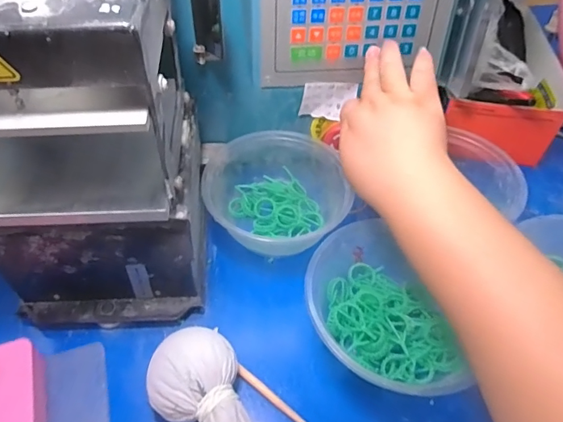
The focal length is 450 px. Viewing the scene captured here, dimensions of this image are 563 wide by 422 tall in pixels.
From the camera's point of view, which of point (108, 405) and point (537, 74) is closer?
point (108, 405)

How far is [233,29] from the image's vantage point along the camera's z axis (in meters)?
0.367

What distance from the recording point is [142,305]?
37.5 centimetres

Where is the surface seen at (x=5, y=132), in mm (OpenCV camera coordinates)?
(-137, -39, 208)

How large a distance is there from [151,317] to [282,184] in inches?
7.29

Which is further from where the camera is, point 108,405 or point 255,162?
point 255,162

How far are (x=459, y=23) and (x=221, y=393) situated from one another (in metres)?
0.375

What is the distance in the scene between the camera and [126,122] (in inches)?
8.56

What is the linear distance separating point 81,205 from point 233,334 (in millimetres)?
172

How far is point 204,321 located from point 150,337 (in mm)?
47

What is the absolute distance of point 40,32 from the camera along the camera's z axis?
0.182 m

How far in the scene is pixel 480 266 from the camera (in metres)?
0.261

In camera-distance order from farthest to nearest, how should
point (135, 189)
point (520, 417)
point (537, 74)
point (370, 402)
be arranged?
point (537, 74) > point (370, 402) > point (135, 189) > point (520, 417)

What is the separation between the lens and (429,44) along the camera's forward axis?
0.403 m

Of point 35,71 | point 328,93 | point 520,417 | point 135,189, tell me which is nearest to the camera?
point 35,71

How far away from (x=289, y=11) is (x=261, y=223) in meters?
0.193

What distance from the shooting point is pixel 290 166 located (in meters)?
0.470

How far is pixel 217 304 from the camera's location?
1.286ft

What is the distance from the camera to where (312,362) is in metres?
0.368

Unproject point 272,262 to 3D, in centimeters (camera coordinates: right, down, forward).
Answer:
(-0.9, 4.7, 42.5)

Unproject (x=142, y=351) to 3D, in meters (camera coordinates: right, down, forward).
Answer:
(-0.114, 0.114, 0.367)

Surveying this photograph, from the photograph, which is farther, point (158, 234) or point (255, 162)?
point (255, 162)

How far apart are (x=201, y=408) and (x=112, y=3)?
0.258 metres
